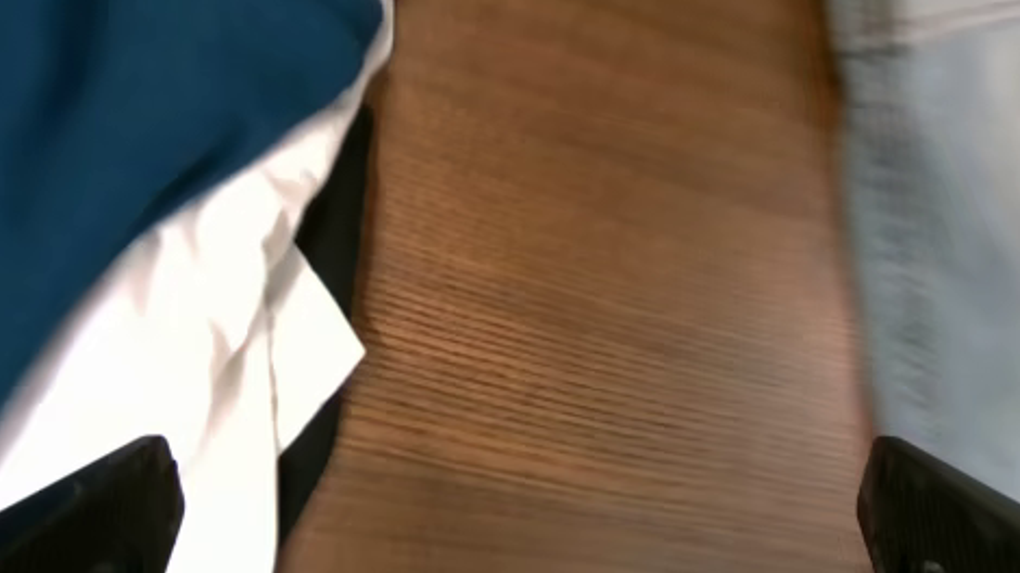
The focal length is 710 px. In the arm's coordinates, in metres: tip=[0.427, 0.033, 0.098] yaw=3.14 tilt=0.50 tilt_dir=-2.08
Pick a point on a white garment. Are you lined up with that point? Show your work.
White garment: at (205, 350)
Spot straight below the gripper: (426, 335)
Offset right in the picture ≈ -0.052 m
Offset up in the picture ≈ 0.005 m, ignoring height (the point only appears below the landing spot because of the viewpoint)
Picture right, in the arm's axes = (cos(yaw), sin(yaw)) = (cos(3.14), sin(3.14)) = (-1.000, 0.002)
Picture up, in the arm's axes = (-sin(yaw), cos(yaw)) = (-0.002, -1.000)
Move = offset right × picture right + offset up × picture up = -0.052 × (-1.000, 0.002) + 0.005 × (-0.002, -1.000) = (0.052, -0.005) m
Goal = tip + move = (0.427, 0.033) + (0.052, -0.005) = (0.479, 0.028) m
Distance to move = √(0.052² + (-0.005)²) = 0.052 m
Lined up (within 0.02 m)? 0.052 ≥ 0.02, so no
